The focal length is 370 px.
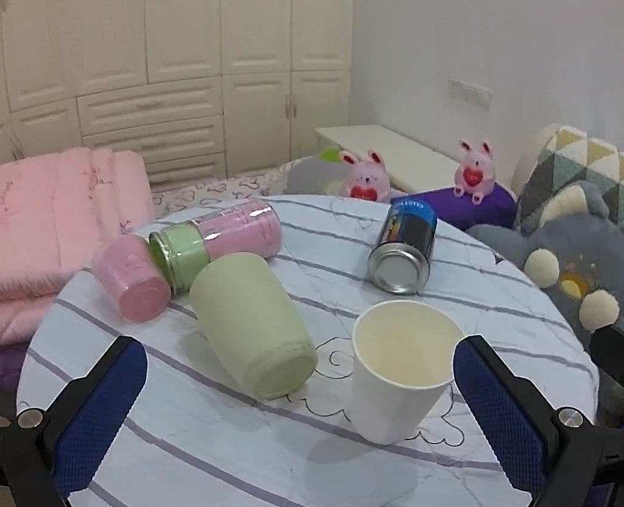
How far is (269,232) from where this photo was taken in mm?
395

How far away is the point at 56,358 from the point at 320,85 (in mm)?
2089

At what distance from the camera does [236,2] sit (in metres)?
1.58

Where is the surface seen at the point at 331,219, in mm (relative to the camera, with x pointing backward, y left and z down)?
(-510, -27, -47)

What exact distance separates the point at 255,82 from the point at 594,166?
1.70 m

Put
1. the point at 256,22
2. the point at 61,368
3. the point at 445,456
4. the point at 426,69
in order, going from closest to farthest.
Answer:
the point at 445,456, the point at 61,368, the point at 426,69, the point at 256,22

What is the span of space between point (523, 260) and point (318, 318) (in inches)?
26.20

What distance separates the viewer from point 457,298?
0.38 meters

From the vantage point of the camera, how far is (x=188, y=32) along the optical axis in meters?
1.57

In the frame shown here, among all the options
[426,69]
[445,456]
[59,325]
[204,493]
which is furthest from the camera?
[426,69]

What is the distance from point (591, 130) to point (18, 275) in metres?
1.59

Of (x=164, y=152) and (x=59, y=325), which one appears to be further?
(x=164, y=152)

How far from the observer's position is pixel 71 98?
1.48m

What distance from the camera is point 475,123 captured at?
4.377 feet

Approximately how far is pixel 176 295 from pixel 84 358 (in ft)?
0.39

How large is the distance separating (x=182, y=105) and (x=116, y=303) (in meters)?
1.75

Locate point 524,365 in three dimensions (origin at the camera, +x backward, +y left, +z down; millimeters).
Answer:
(-292, -195, 105)

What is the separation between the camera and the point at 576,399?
0.829ft

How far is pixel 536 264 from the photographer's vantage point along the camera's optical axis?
74.8 centimetres

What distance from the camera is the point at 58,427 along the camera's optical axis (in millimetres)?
61

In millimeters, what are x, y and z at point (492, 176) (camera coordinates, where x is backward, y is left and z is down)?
(-903, -487, -201)

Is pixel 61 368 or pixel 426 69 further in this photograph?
pixel 426 69
